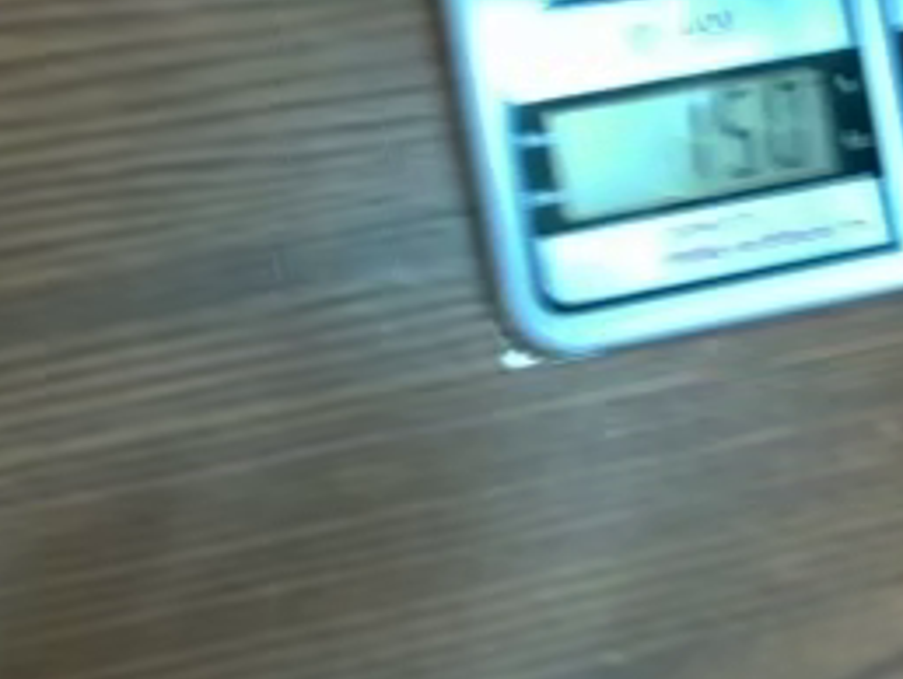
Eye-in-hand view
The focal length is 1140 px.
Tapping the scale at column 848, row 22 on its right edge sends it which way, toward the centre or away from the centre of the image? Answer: toward the centre
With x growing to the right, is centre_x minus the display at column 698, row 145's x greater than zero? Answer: no
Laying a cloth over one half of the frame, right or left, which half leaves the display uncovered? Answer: left
